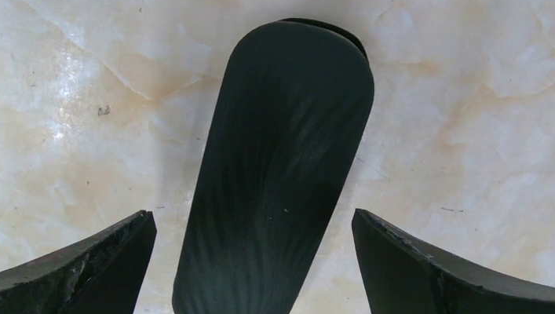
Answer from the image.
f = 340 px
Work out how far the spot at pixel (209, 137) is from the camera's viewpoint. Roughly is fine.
138 mm

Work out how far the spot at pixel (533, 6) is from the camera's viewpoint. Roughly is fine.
153 mm

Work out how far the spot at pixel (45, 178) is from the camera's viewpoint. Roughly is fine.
170 mm

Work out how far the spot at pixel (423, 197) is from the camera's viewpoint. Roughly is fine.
182 mm

